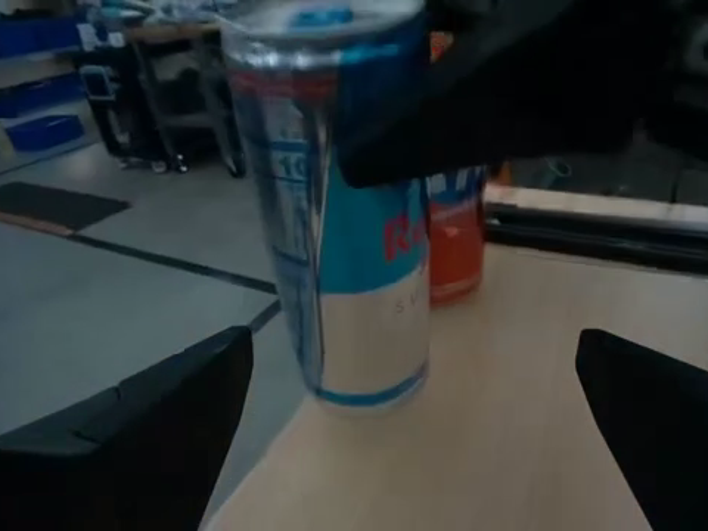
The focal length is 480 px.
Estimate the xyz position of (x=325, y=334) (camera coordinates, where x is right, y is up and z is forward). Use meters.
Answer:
(-0.009, -0.021, 0.149)

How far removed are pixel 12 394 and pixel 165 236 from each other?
46.89 inches

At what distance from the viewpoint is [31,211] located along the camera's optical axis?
329.9cm

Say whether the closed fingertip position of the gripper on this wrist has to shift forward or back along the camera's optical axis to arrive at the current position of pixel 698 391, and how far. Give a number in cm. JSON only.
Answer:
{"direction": "back", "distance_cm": 3.7}

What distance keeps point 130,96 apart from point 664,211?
3.699 m

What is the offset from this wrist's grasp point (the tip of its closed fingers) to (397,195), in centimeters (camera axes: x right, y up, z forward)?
(-0.3, 3.9, 2.0)

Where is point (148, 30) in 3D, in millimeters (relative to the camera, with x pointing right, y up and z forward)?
(-1301, 1492, 3081)

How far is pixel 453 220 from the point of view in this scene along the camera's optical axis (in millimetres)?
238

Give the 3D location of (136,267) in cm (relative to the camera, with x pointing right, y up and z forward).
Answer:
(-110.4, -1.1, 247.6)

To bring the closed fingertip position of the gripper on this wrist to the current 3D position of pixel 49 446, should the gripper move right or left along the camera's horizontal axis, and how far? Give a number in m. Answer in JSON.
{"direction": "left", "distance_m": 0.051}

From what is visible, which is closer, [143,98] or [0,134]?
[143,98]

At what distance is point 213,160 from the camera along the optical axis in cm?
386.2

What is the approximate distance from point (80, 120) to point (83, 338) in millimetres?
3440

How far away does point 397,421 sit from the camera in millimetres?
198

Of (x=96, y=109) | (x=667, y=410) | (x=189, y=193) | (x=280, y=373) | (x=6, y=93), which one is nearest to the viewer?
(x=667, y=410)

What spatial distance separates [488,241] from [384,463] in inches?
19.01

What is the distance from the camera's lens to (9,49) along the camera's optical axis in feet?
14.402

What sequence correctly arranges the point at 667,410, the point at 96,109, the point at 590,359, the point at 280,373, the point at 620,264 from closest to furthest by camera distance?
the point at 667,410, the point at 590,359, the point at 620,264, the point at 280,373, the point at 96,109

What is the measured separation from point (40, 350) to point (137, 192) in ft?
5.577

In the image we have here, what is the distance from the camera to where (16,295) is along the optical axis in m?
2.353

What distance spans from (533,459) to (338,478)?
7.3 centimetres

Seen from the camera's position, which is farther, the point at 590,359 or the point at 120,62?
the point at 120,62

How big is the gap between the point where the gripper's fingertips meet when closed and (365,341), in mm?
43

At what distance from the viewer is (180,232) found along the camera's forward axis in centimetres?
276.9

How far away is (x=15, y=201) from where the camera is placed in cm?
350.0

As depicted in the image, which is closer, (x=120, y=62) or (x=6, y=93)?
(x=120, y=62)

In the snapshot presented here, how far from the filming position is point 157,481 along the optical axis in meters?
0.070
